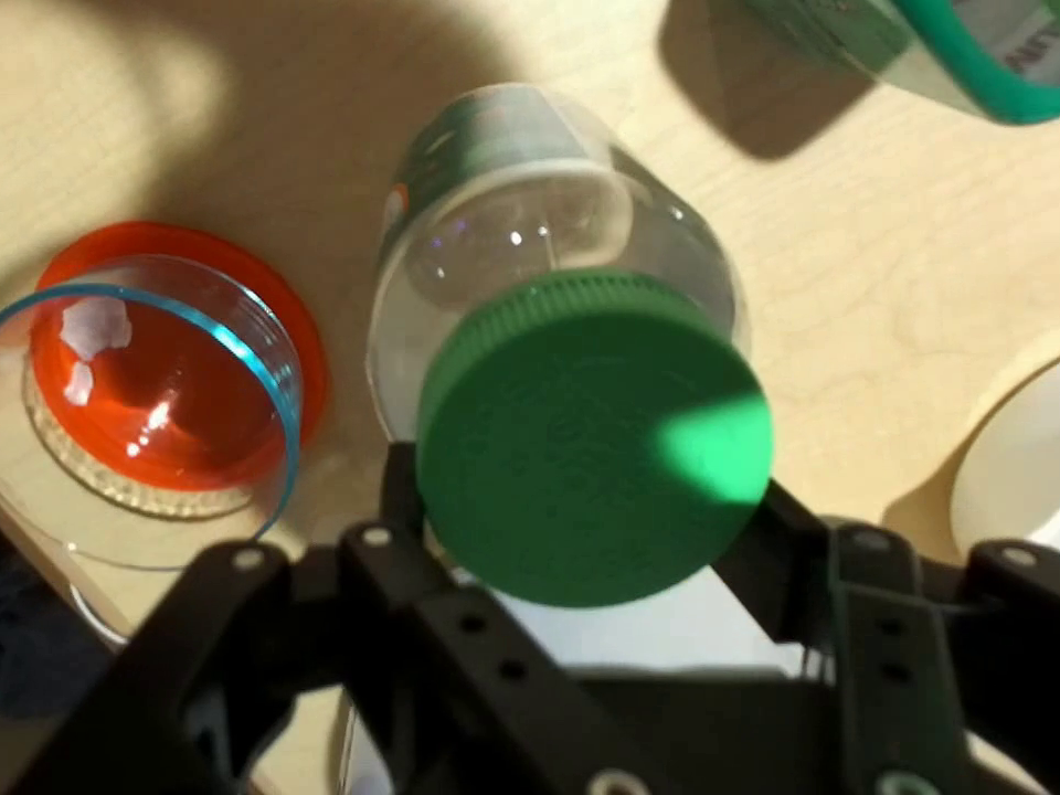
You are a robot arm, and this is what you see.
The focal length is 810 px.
Suppose the small bottle at pixel (x=560, y=373) is rotated so it points at the green bottle at pixel (x=1006, y=59). Does it then point left or right in the camera's view?
Answer:
right
If you cut out the green bottle at pixel (x=1006, y=59) and the green cap at pixel (x=594, y=454) and pasted them in a row reversing their left-to-right order, which would be leftmost, the green bottle at pixel (x=1006, y=59) or the green cap at pixel (x=594, y=454)?
Answer:
the green bottle
If rows were numbered upward starting from the bottom edge, which of the green bottle at pixel (x=1006, y=59) or the green cap at pixel (x=594, y=454) would be in a higher-numbered row?
Answer:
the green bottle
